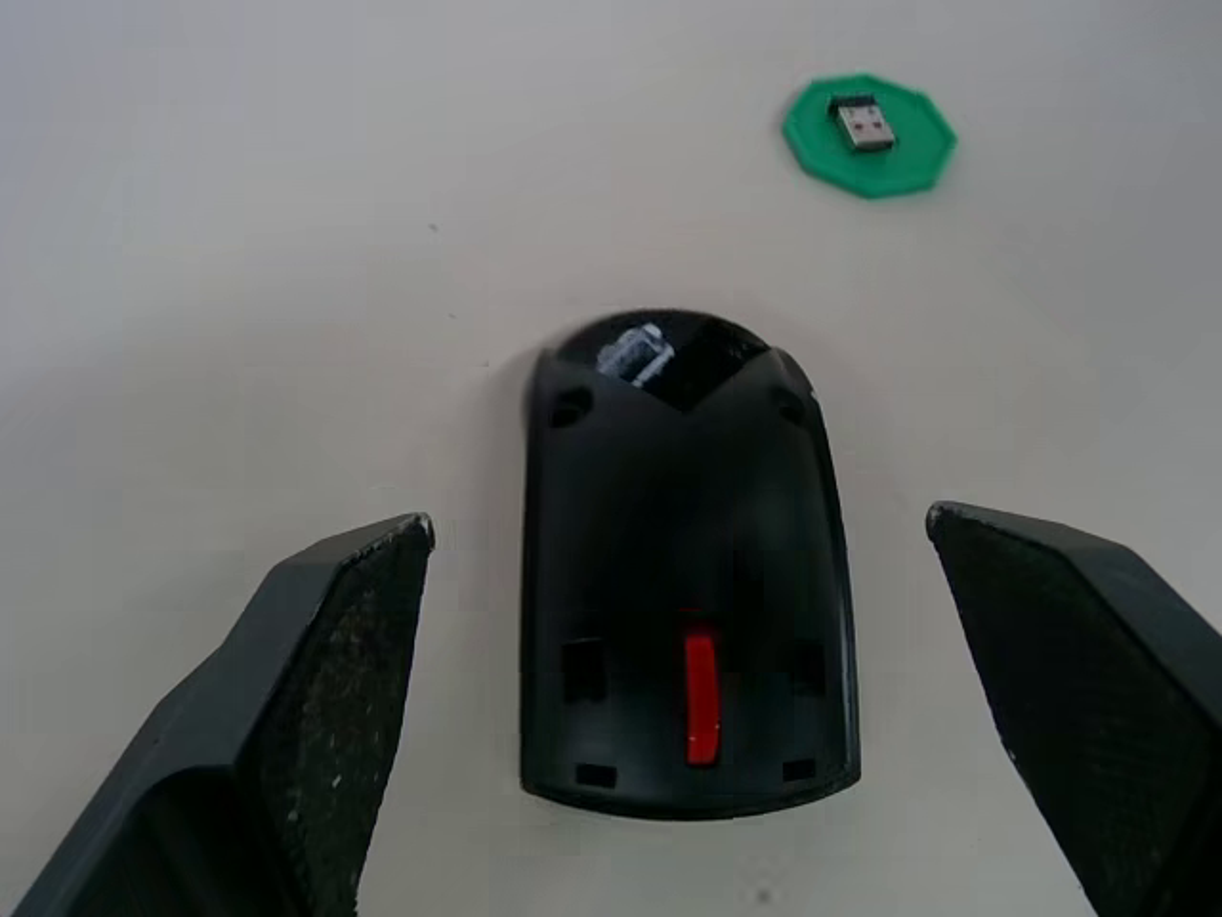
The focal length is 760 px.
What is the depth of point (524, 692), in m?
0.13
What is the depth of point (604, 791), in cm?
12.0
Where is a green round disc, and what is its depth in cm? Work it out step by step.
Location: (909, 167)
Endpoints: (794, 103), (942, 166)
Apparent size = sqrt((942 - 794)^2 + (166 - 103)^2) = 161 px
Actual size ≈ 4.5 cm
Distance from the camera = focal length * actual size / apparent size = 760 * 4.5 / 161 = 21.2 cm
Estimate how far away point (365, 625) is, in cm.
7.8
